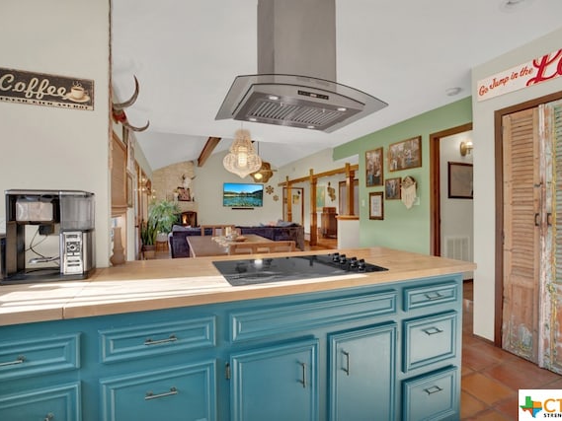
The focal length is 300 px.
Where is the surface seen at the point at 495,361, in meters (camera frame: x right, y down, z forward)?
(1.67, 1.18, 2.22)

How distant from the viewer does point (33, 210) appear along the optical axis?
1265 millimetres

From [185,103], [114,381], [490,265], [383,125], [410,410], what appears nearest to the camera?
[114,381]

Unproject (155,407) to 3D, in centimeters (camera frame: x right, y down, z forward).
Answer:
(-44, 70, 107)

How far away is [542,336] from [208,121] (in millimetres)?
4452

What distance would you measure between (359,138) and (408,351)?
452cm

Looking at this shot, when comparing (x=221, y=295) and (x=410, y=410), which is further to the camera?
(x=410, y=410)

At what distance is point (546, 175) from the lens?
81.2 inches

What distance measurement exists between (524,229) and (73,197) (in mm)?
2950

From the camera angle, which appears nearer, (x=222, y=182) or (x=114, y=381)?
(x=114, y=381)

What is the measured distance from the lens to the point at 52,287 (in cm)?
119

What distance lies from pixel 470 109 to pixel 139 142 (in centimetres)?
575

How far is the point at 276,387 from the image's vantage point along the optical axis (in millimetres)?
1198

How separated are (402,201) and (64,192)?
4.03 metres

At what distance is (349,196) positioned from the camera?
21.8 feet

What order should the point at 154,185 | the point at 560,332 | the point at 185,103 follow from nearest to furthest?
the point at 560,332 < the point at 185,103 < the point at 154,185

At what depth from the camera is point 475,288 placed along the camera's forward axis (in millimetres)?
2625

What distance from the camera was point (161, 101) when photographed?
3.63 metres

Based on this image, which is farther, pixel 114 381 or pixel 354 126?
pixel 354 126

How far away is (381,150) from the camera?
185 inches

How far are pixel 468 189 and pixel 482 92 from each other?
2.11 meters

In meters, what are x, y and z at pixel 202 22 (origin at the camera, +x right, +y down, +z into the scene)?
(-0.54, -1.32, 2.10)

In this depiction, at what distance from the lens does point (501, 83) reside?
2402mm
